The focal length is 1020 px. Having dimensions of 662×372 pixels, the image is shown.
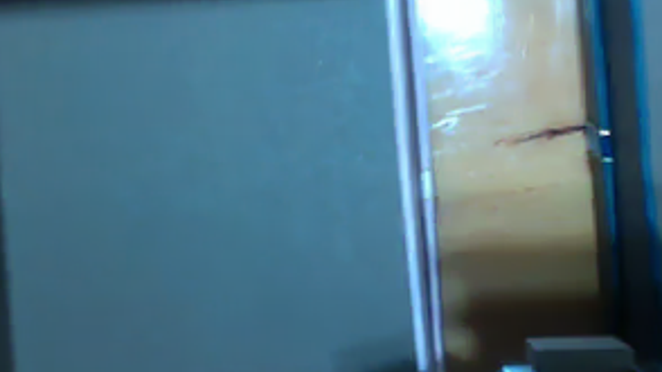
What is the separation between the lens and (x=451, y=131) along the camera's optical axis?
34.7 cm

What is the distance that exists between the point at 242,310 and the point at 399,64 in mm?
122

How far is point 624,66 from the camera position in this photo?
279mm

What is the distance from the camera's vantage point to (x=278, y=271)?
1.151 feet

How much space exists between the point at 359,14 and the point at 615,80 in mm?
93

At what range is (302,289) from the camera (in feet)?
1.150

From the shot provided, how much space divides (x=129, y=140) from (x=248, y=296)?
6.7 cm

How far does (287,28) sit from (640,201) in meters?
0.135

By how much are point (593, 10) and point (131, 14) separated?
15.4 centimetres

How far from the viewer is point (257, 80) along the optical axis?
0.347 m

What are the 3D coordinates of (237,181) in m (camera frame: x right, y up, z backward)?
(-0.032, 0.002, -0.350)

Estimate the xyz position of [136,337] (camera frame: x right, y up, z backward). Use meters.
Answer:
(-0.066, -0.052, -0.358)

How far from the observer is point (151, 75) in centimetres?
35.0

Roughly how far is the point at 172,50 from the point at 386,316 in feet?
0.380

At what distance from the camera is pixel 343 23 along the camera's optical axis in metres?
0.342

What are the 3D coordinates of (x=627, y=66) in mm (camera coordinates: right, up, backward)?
(82, 33, -276)

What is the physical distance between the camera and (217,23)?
347 mm

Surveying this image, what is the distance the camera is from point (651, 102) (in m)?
0.332
